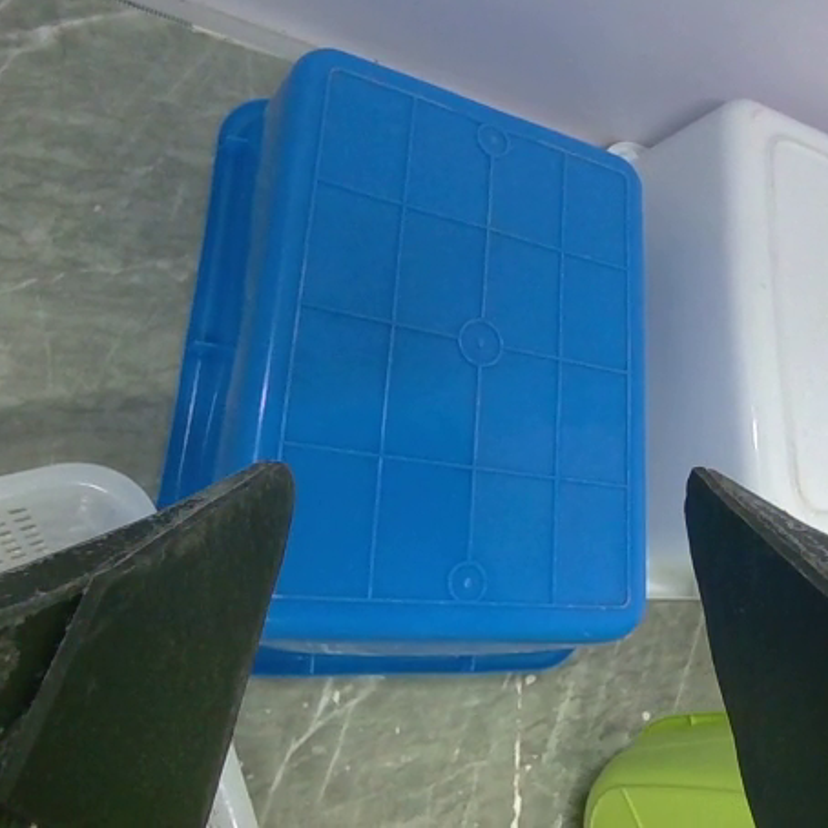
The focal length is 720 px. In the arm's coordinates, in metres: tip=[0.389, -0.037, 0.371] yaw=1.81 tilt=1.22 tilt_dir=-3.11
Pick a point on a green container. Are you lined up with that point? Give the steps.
Green container: pixel (664, 788)
Where the gripper would land, going straight down: (286, 554)
Gap right in the image ≈ 0.269 m
Gap up in the image ≈ -0.140 m
Image right, in the arm's axes = (cos(yaw), sin(yaw)) = (cos(1.81), sin(1.81)) = (-0.237, 0.972)
Image up, in the arm's axes = (-sin(yaw), cos(yaw)) = (-0.972, -0.237)
Move = gap right × image right + gap up × image up = 0.269 × (-0.237, 0.972) + (-0.140) × (-0.972, -0.237) = (0.072, 0.295) m
New position = tip + move = (0.389, -0.037) + (0.072, 0.295) = (0.461, 0.258) m
Length of the move = √(0.072² + 0.295²) = 0.304 m
Lined up (within 0.02 m)? 0.304 ≥ 0.02, so no
